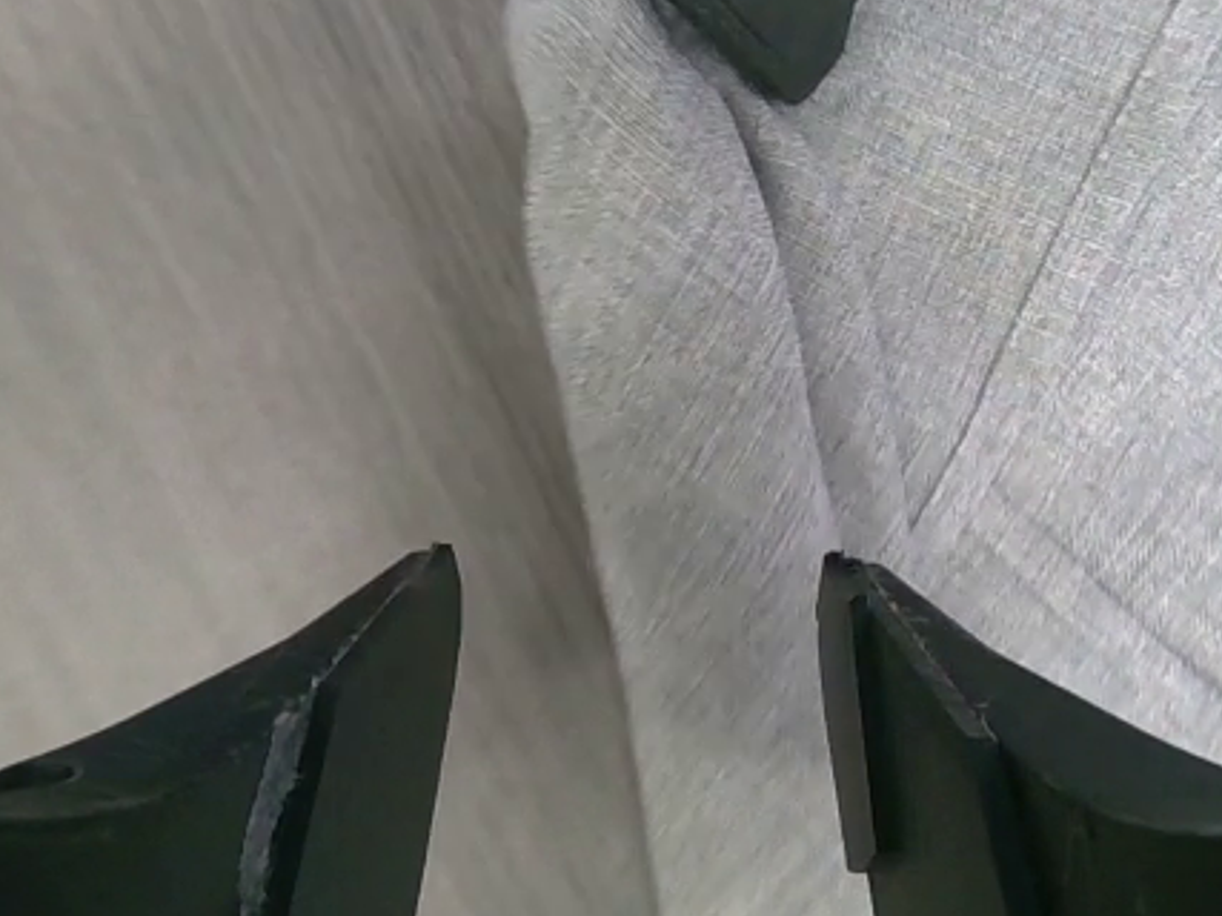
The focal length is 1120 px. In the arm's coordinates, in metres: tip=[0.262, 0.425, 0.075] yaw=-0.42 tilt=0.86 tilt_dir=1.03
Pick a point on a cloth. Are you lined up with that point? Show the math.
Cloth: pixel (1131, 313)
Spot straight below the gripper: (605, 549)
Error right in the image ≈ 0.100 m
Error up in the image ≈ 0.044 m
Image right, in the arm's axes = (cos(yaw), sin(yaw)) = (cos(-0.42), sin(-0.42)) = (0.913, -0.408)
Image up, in the arm's axes = (-sin(yaw), cos(yaw)) = (0.408, 0.913)
Move = error right × image right + error up × image up = 0.100 × (0.913, -0.408) + 0.044 × (0.408, 0.913) = (0.109, -0.001) m
New position = tip + move = (0.262, 0.425) + (0.109, -0.001) = (0.371, 0.424) m
Length of the move = √(0.109² + (-0.001)²) = 0.109 m
Lined up (within 0.02 m)? 0.109 ≥ 0.02, so no
